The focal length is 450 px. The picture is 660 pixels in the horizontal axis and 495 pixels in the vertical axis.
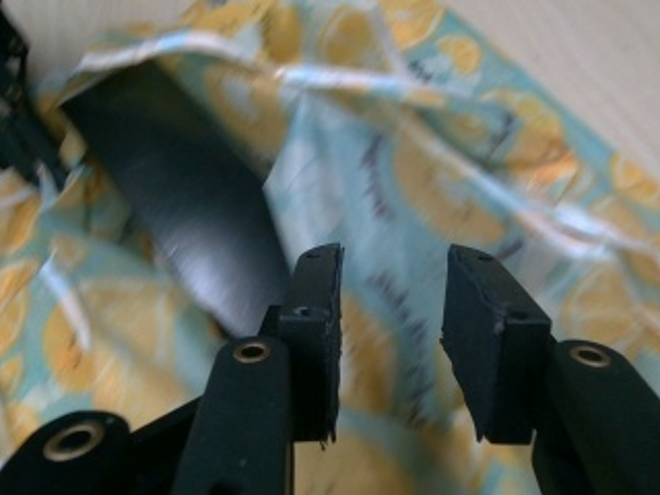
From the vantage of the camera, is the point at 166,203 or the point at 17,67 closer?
the point at 166,203

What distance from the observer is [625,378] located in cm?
6.1

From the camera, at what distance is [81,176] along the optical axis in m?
0.237

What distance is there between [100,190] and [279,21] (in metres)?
0.138

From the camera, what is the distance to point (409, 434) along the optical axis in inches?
6.77

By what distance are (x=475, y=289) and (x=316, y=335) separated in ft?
0.105

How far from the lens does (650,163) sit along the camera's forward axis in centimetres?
22.2

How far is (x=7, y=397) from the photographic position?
0.662 ft

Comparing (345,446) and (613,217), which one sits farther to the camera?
(613,217)

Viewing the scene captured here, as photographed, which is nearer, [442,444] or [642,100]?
[442,444]

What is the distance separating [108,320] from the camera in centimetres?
21.4

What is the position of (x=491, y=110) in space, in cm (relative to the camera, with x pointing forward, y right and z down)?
(22.2, 8.2, -6.9)

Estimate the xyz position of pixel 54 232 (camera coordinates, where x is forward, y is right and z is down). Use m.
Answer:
(0.238, -0.143, -0.008)

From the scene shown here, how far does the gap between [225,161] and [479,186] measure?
4.51 inches

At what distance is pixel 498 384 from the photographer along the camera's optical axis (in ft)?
0.243

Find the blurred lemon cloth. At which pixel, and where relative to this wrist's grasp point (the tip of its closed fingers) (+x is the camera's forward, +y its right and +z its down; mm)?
[450, 174], offset (95, 42, -41)

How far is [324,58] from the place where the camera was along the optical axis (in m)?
0.255

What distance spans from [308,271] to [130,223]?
175 mm
